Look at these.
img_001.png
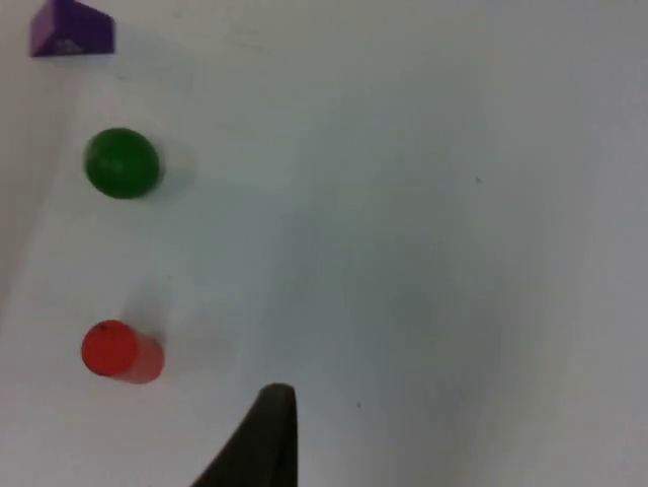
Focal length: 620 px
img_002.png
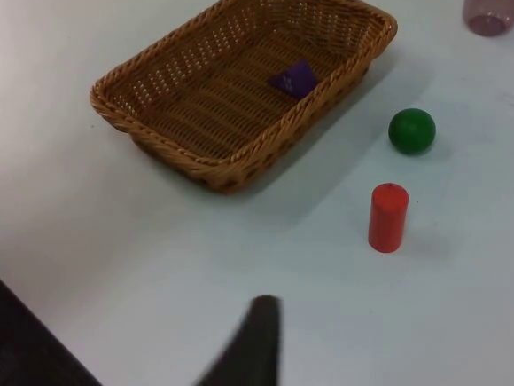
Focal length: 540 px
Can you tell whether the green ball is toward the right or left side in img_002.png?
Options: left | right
right
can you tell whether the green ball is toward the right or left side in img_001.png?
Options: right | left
left
